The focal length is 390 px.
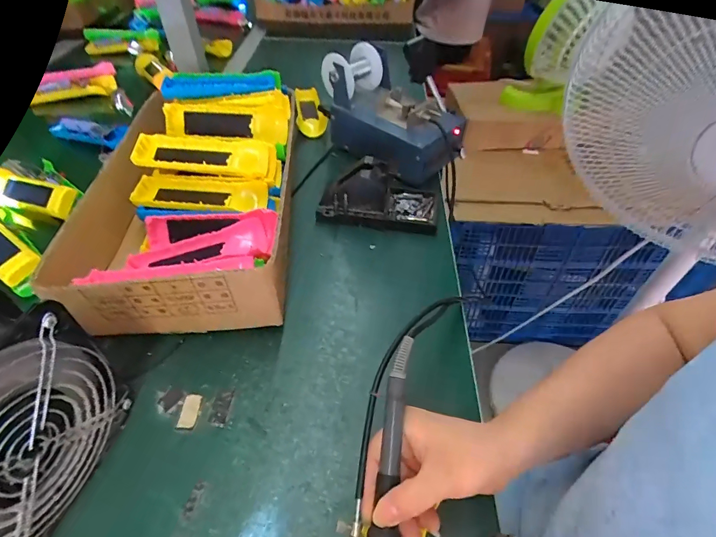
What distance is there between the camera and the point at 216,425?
34.4cm

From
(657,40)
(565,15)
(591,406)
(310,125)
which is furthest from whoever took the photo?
(565,15)

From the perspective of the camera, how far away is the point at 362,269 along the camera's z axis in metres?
0.48

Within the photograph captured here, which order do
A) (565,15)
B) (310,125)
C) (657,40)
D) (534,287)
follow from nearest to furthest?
(657,40) < (310,125) < (565,15) < (534,287)

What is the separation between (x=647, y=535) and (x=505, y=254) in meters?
0.83

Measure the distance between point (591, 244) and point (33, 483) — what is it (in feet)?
3.32

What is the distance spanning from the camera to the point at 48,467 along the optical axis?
269 millimetres

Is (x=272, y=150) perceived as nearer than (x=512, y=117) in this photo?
Yes

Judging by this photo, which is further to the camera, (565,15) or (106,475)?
(565,15)

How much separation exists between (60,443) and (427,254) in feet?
1.34

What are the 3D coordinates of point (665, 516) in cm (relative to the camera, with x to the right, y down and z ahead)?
(14.6, 11.8, 18.6)

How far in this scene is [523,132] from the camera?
930 mm

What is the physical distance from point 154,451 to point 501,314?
3.327 feet

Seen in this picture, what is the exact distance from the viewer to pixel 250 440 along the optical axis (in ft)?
1.11

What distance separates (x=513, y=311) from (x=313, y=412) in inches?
36.26

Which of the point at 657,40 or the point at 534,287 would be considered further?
the point at 534,287

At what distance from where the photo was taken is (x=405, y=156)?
0.55 metres

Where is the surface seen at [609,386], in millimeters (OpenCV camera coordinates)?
(190, 89, 297)

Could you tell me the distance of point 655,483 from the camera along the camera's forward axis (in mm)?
196

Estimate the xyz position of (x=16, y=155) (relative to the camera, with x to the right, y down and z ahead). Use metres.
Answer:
(-0.764, -0.254, 0.879)

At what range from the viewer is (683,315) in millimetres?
332

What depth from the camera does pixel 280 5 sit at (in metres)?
1.01

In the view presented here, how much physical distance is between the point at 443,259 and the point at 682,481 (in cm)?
34.8
